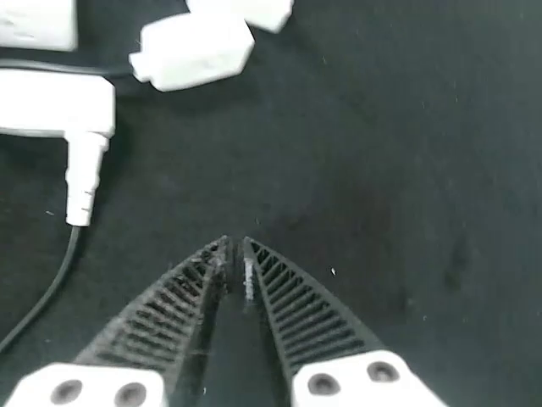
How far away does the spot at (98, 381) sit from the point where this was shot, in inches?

2.9 in

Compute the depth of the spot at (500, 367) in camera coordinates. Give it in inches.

9.1 in

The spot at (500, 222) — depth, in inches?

10.0 in

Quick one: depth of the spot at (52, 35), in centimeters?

15.8 cm

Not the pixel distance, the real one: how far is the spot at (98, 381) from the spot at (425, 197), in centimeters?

21.0 cm

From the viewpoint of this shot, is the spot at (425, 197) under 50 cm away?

yes

